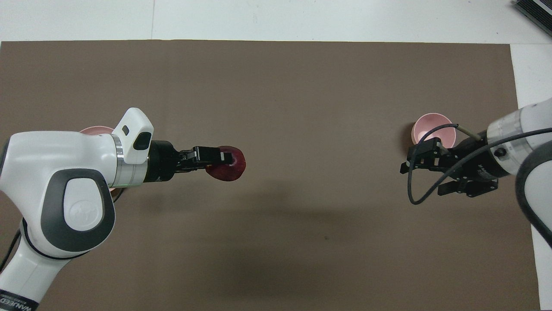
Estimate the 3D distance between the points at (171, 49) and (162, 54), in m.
0.03
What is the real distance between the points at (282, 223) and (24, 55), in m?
0.96
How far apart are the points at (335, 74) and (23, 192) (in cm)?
80.6
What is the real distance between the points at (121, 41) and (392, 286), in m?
1.10
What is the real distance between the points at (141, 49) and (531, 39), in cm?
123.5
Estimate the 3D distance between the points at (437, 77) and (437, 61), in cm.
5.0
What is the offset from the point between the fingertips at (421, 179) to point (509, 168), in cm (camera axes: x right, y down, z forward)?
3.7, -3.0, -17.4
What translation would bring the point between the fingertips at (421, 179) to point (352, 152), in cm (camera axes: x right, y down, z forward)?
-5.8, -5.7, 30.4
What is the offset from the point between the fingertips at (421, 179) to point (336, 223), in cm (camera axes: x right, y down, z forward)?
-11.2, 15.0, 27.4
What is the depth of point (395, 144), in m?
0.89
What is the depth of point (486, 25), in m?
0.95
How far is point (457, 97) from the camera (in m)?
0.91
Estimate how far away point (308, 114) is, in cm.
89.8
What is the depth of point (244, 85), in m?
0.91
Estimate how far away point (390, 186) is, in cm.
87.4
